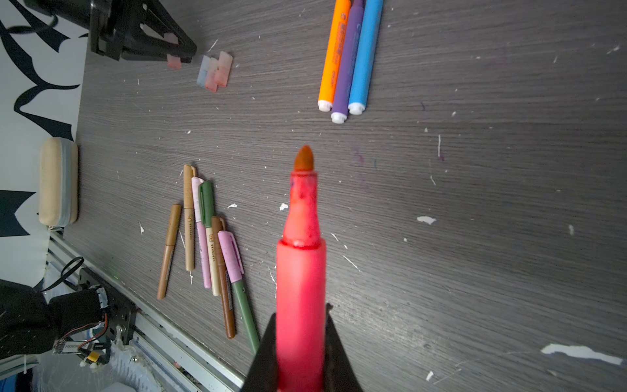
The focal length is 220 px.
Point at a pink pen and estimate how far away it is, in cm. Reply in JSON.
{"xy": [197, 181], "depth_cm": 29.2}
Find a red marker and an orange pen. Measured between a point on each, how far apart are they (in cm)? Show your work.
Red marker: at (301, 248), depth ≈ 5.8 cm
Orange pen: at (334, 66), depth ≈ 20.7 cm
Difference across the image ≈ 13.3 cm
Depth difference = 20.7 − 5.8 = 14.9 cm
Distance = √(difference across the image² + depth difference²) = √(13.3² + 14.9²) = 20.0 cm
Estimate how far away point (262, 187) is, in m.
0.256
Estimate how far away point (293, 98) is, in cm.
24.3
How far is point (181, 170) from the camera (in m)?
0.327
